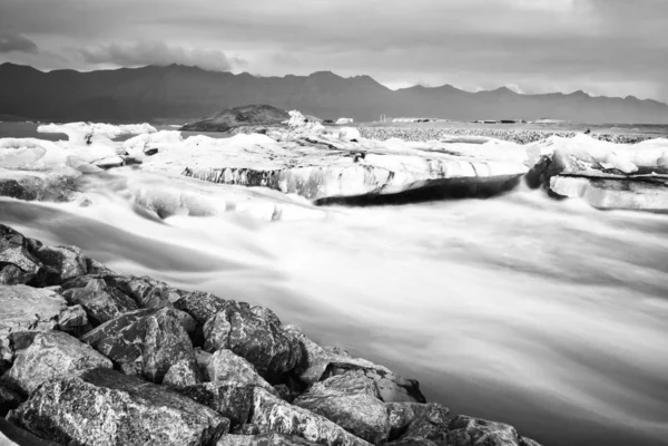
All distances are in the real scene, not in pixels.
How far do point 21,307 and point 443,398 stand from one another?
170 inches

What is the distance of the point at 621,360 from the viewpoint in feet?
23.6

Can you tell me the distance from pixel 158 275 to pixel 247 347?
4.36 metres

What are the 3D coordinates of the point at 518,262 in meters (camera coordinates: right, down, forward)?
(3.41, 0.73, 10.25)

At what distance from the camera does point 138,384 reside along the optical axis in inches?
146

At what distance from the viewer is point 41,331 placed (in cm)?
434

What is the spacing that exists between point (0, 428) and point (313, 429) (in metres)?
1.85

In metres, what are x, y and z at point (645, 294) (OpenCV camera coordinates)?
(5.16, 1.19, 9.18)

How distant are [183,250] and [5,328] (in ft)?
18.1

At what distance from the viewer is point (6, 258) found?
577cm

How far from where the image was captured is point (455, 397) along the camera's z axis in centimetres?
616

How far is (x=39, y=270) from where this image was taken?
5.83m

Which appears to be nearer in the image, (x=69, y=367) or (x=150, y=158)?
(x=69, y=367)

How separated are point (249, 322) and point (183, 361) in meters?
0.98

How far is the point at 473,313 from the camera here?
8.24 m

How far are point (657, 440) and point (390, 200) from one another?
25.1 ft

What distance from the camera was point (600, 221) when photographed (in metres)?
12.3

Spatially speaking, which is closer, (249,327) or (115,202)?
(249,327)

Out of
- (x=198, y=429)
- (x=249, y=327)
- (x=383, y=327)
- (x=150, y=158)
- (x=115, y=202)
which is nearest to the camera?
(x=198, y=429)

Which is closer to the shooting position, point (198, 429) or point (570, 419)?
point (198, 429)

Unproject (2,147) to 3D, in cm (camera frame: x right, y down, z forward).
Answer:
(-778, -177, 1300)

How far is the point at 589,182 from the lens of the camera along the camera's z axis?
1314 centimetres

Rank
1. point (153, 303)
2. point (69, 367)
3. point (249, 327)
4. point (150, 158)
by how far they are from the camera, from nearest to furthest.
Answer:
point (69, 367) → point (249, 327) → point (153, 303) → point (150, 158)
